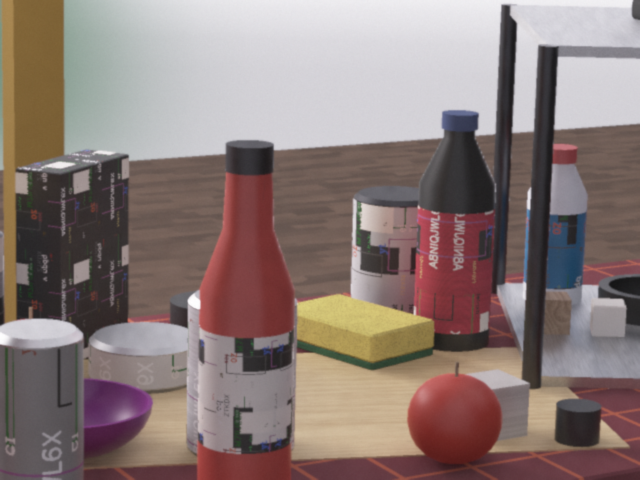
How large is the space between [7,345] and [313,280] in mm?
3771

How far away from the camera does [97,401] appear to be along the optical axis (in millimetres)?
1385

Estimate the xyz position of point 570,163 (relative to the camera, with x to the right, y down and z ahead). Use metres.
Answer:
(0.219, -0.067, 1.712)

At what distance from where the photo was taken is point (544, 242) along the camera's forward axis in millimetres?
1482

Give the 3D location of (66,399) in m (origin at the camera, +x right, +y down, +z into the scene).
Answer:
(-0.147, 0.092, 1.132)

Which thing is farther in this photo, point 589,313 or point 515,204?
point 515,204

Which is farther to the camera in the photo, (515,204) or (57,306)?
(515,204)

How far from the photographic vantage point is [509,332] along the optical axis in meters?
1.67

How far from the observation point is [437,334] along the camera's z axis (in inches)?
63.14

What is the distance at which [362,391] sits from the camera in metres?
1.49

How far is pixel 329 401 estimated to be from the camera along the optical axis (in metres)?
1.46

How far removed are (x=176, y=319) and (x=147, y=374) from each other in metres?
0.20

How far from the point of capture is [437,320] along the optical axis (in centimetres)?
160.1

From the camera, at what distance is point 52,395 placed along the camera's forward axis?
3.694ft

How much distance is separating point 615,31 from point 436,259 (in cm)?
23.2

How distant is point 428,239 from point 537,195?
146 millimetres

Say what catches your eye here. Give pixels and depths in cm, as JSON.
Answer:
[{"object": "bottle", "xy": [456, 238], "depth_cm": 158.3}, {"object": "can", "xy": [385, 246], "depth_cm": 166.3}]

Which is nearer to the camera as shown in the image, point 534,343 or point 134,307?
point 534,343
